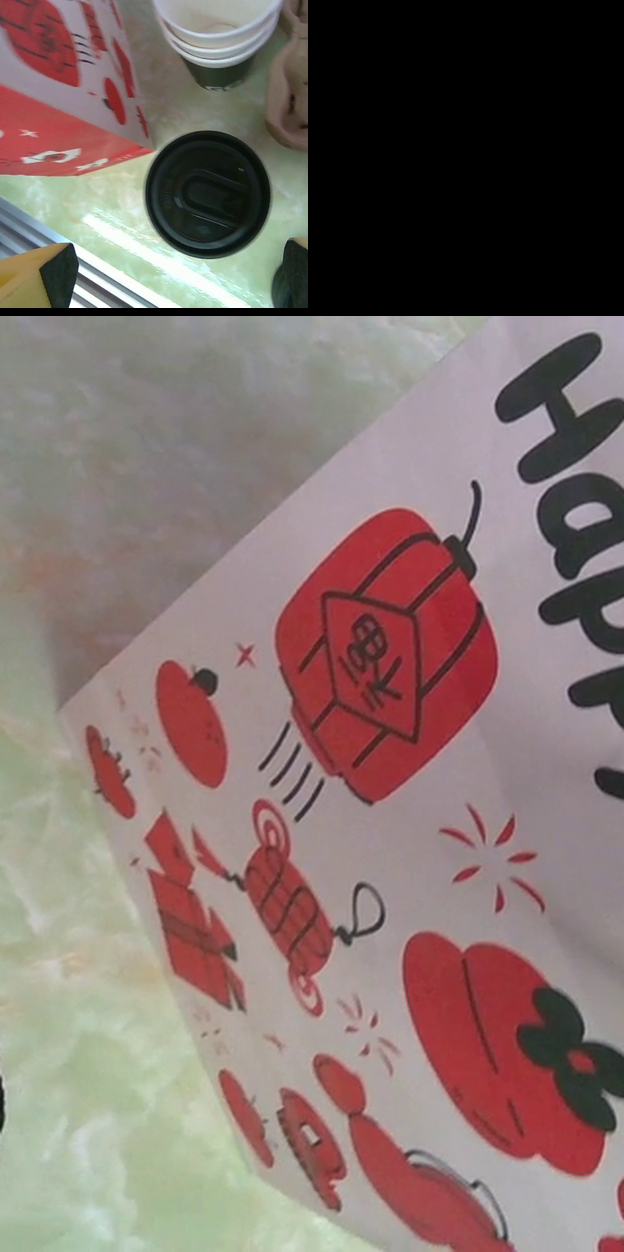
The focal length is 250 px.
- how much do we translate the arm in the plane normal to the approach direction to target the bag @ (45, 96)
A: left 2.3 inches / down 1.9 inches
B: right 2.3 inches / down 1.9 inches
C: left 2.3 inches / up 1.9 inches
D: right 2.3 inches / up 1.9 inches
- C
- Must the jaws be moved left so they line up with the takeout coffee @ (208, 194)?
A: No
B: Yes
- A
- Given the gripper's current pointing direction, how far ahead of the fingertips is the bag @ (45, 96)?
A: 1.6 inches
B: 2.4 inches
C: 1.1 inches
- A
